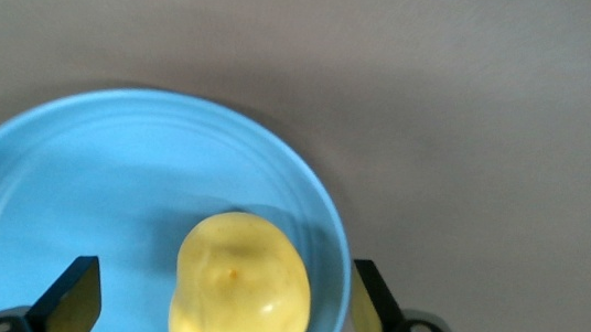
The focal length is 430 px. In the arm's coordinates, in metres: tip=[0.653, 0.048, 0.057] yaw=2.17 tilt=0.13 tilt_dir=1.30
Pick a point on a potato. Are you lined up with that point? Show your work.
Potato: pixel (238, 293)
Going straight down, the gripper lands at: (228, 249)
Gap right in the image ≈ 0.003 m
Gap up in the image ≈ -0.013 m
Image right, in the arm's axes = (cos(yaw), sin(yaw)) = (cos(2.17), sin(2.17)) = (-0.564, 0.826)
Image up, in the arm's axes = (-sin(yaw), cos(yaw)) = (-0.826, -0.564)
Move = gap right · image right + gap up · image up = 0.003 · (-0.564, 0.826) + (-0.013) · (-0.826, -0.564) = (0.009, 0.010) m
New position = tip + move = (0.653, 0.048) + (0.009, 0.010) = (0.662, 0.058) m
Distance to move = √(0.009² + 0.010²) = 0.013 m
Lined up (within 0.02 m)? 0.013 < 0.02, so yes
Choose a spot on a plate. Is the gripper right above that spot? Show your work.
Plate: pixel (68, 190)
Going straight down, the gripper lands at: (228, 249)
Gap right in the image ≈ -0.074 m
Gap up in the image ≈ 0.016 m
Image right, in the arm's axes = (cos(yaw), sin(yaw)) = (cos(2.17), sin(2.17)) = (-0.564, 0.826)
Image up, in the arm's axes = (-sin(yaw), cos(yaw)) = (-0.826, -0.564)
Move = gap right · image right + gap up · image up = -0.074 · (-0.564, 0.826) + 0.016 · (-0.826, -0.564) = (0.029, -0.070) m
New position = tip + move = (0.653, 0.048) + (0.029, -0.070) = (0.682, -0.022) m
Distance to move = √(0.029² + (-0.070)²) = 0.076 m
Lined up (within 0.02 m)? 0.076 ≥ 0.02, so no
